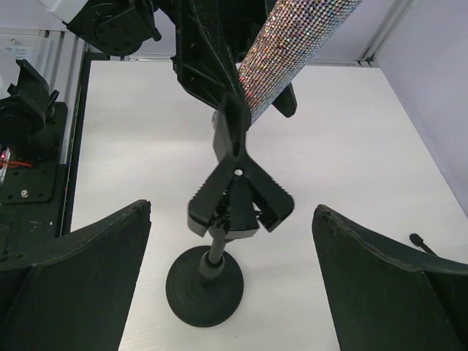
Input: Report the distance the silver glitter microphone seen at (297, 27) lies ahead of the fingertips along the gripper's heading.
Output: The silver glitter microphone is 86 mm ahead.
Input: What is the current distance between the fingertips and the black tripod stand seen at (227, 194)?
Output: About 12 mm straight-line.
Input: How far do I need to slide sideways to line up with the silver glitter microphone?
Output: About 38 mm to the right, I think.
